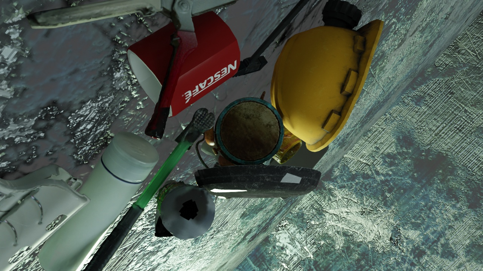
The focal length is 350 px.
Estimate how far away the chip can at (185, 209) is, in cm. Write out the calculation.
Edges: (156, 209), (215, 209)
Actual size parallel to the image plane ≈ 9.3 cm
Size in pixels = 215 − 156 = 59 px
Depth = focal length × actual size / size in pixels = 350 × 9.3 / 59 = 55.2 cm
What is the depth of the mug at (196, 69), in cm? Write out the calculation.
Edges: (142, 88), (231, 29)
Actual size parallel to the image plane ≈ 12.4 cm
Size in pixels = √((231 − 142)² + (88 − 29)²) = 107 px
Depth = focal length × actual size / size in pixels = 350 × 12.4 / 107 = 40.6 cm
